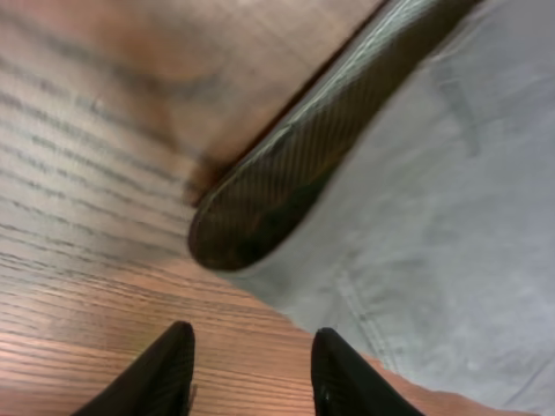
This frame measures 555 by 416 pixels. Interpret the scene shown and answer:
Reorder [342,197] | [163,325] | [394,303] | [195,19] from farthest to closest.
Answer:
[394,303] > [163,325] > [342,197] > [195,19]

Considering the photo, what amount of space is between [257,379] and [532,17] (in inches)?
7.59

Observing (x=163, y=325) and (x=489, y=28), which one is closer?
(x=489, y=28)

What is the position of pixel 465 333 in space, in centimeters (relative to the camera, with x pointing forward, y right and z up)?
(23.0, 11.2, -7.5)

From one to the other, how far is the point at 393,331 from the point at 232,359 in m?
0.086

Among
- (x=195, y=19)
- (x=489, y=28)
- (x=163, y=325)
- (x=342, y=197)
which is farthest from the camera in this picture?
(x=163, y=325)

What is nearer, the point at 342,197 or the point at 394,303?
the point at 342,197

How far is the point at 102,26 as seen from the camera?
0.259 feet

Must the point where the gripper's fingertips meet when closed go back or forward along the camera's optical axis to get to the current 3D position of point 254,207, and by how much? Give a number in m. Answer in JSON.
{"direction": "forward", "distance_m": 0.029}

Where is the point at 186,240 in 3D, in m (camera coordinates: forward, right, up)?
(0.125, -0.031, -0.011)

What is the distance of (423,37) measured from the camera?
0.102 metres

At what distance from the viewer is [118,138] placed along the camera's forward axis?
96 millimetres

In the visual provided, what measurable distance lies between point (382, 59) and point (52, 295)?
0.424 feet

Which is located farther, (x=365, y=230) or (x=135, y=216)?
(x=365, y=230)

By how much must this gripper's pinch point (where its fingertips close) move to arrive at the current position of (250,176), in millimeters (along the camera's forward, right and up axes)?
(20, -2, 44)

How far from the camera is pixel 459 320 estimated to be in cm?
21.7

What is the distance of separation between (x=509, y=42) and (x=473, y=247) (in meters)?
0.095

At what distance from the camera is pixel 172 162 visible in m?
0.105

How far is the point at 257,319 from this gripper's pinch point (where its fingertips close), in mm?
73

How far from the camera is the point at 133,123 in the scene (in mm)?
95

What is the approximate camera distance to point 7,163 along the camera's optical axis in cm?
9.2

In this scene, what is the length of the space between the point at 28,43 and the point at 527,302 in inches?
10.45

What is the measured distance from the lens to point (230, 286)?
14.7 centimetres

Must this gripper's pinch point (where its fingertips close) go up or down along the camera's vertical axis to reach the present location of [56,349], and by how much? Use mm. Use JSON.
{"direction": "down", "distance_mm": 23}

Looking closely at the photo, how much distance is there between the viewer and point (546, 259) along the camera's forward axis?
0.653 feet

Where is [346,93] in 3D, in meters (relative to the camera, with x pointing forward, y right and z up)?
(0.106, 0.019, 0.032)

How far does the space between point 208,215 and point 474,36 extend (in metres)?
0.092
